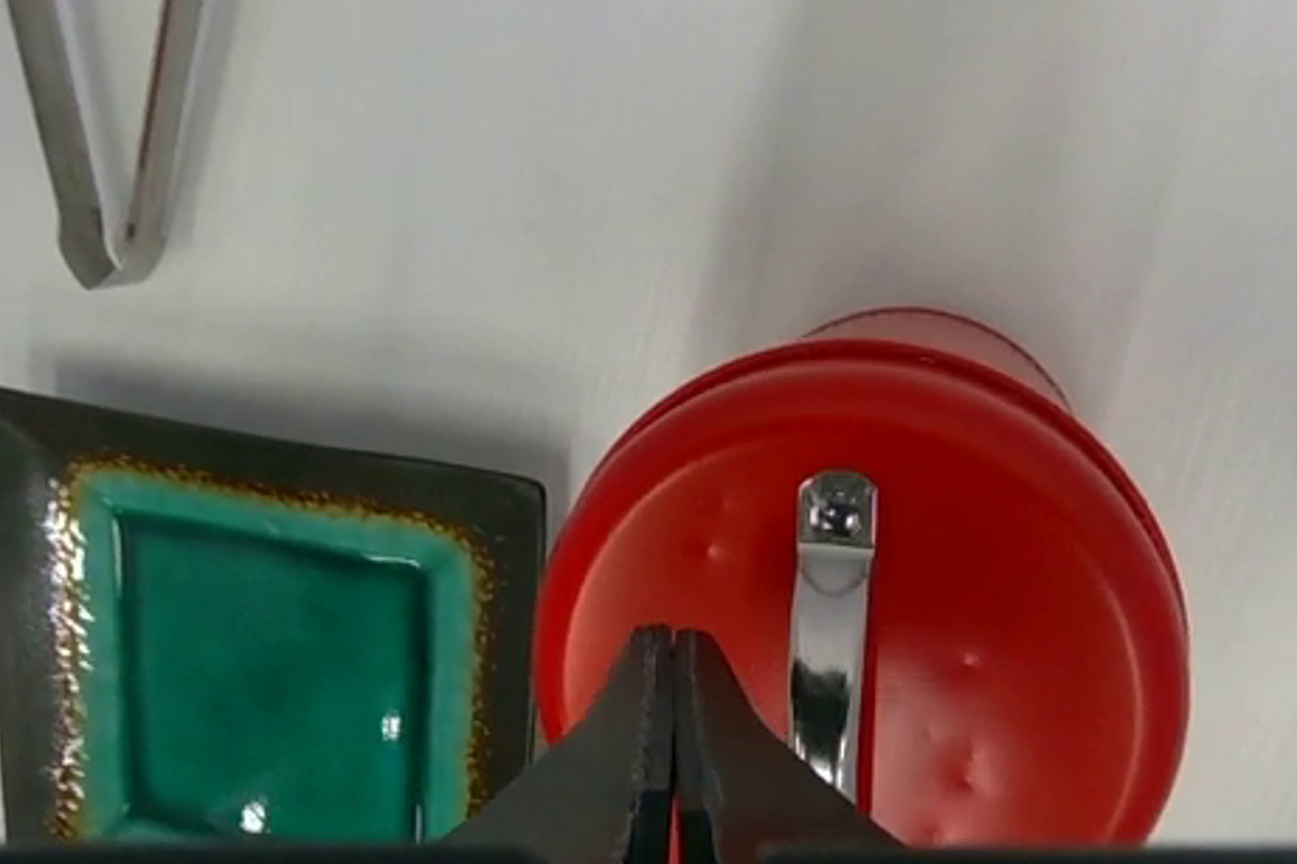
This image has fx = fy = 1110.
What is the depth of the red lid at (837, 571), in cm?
16.8
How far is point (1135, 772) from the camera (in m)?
0.16
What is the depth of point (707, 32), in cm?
30.7
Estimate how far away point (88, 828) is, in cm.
41.2
